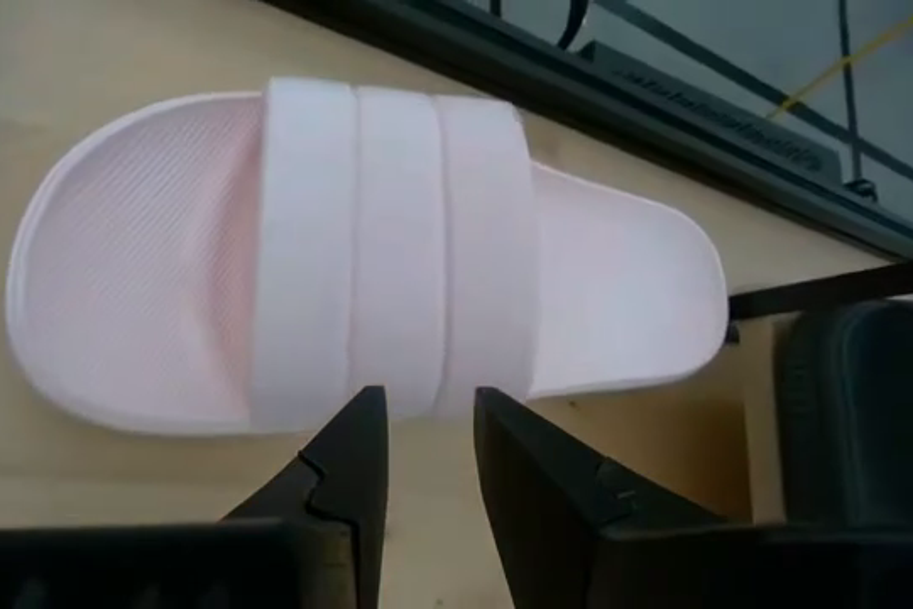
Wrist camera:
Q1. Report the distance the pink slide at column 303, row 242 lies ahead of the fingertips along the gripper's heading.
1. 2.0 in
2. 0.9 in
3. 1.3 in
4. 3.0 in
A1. 3. 1.3 in

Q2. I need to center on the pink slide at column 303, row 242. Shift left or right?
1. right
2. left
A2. 2. left

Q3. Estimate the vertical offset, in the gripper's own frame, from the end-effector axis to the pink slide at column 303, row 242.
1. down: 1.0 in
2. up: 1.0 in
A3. 2. up: 1.0 in

